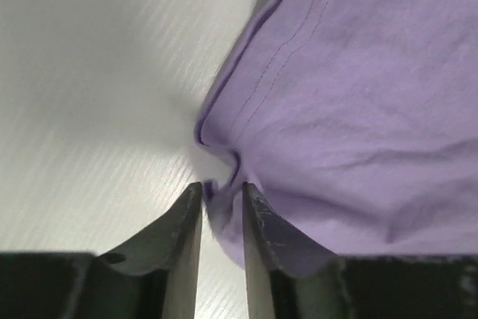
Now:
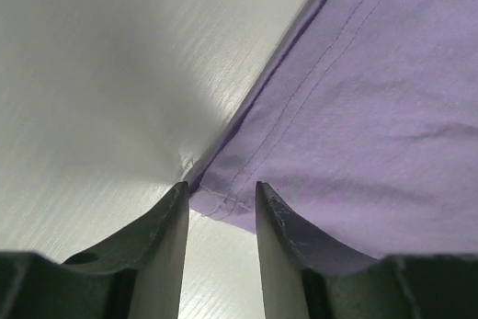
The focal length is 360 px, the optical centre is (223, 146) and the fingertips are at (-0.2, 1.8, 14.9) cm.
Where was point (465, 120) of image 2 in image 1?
[394, 146]
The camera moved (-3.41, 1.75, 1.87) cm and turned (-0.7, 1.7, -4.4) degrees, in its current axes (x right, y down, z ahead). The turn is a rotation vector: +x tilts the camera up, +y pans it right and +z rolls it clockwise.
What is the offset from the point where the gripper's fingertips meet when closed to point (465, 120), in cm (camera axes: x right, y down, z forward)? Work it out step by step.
In image 1: (394, 146)
Lens distortion: small
With the camera's turn undone = (394, 146) rotated by (0.7, -1.7, 4.4) degrees = (381, 154)
Shift in x = 381 - 465 = -84 px
Pixels from centre = 381 - 223 = 158 px
Depth = (focal length · move right - pixels from centre · move ahead) / shift = (360 · (-3.41) - 158 · 1.87) / (-84) = (-1227.6 - 295.46) / (-84) = -1523.06 / (-84) = 18.1 cm
Right of the camera ≈ 12.4 cm
Down from the camera ≈ -1.3 cm
From the fingertips = (right, down, depth) - fingertips = (12.4, -1.3, 18.1) - (-0.2, 1.8, 14.9) = (12.6, -3.1, 3.2) cm
Between the fingers? no
